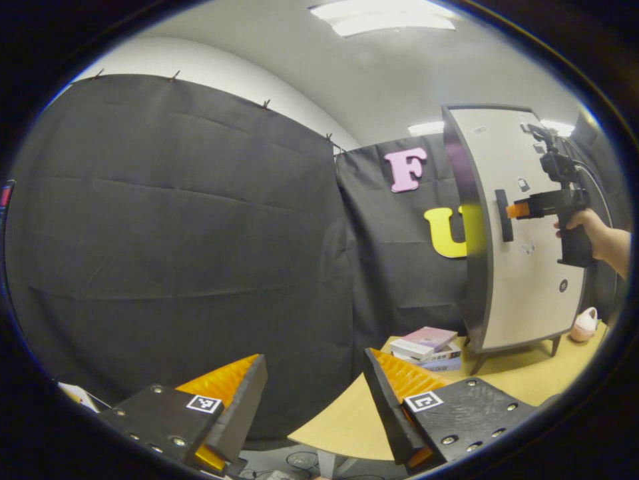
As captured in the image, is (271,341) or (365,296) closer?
(271,341)

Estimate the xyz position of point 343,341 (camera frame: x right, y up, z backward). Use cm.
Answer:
(14.9, -69.0, -113.9)

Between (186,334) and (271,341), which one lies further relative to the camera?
(271,341)

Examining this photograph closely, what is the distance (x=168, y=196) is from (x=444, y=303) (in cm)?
136.7

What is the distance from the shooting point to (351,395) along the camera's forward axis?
19.05 inches

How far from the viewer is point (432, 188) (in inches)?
46.55

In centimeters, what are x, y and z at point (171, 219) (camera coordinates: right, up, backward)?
(-47.2, 7.8, -55.9)

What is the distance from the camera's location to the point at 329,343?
1069mm

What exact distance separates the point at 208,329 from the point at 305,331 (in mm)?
514

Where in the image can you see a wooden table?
(509, 373)

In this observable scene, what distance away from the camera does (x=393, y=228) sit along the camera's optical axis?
49.37 inches

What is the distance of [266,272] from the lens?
86.3 centimetres

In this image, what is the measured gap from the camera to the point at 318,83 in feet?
6.43

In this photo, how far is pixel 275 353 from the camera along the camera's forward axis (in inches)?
31.76

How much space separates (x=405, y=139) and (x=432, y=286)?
1.18 m

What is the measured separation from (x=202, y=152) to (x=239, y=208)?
307 millimetres

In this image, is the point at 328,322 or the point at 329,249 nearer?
the point at 328,322

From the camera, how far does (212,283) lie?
65.1 cm

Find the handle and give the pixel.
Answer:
(504,216)
